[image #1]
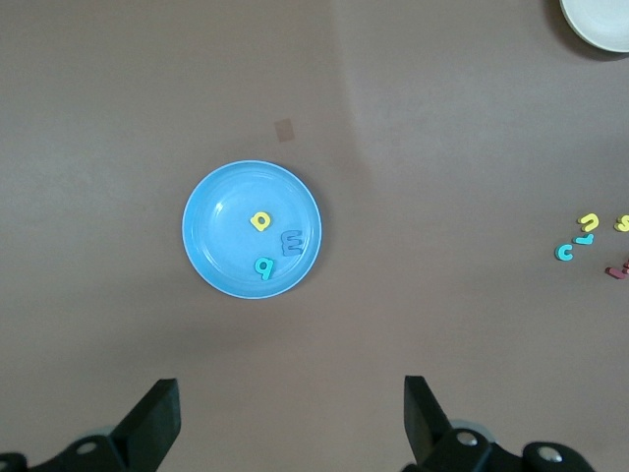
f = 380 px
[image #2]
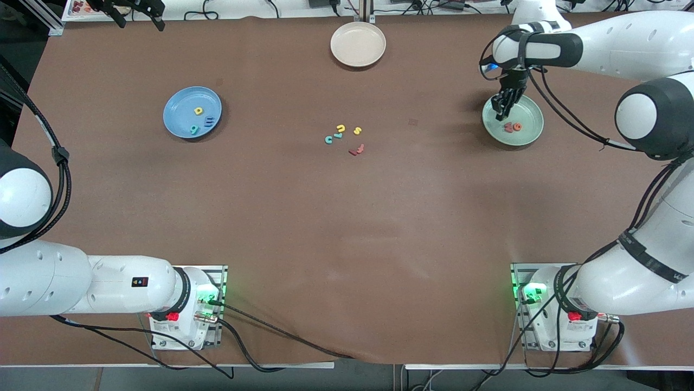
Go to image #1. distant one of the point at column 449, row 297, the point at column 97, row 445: the point at column 449, row 297
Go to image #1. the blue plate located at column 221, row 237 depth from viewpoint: 0.560 m
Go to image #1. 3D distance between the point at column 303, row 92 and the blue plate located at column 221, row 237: 0.239 m
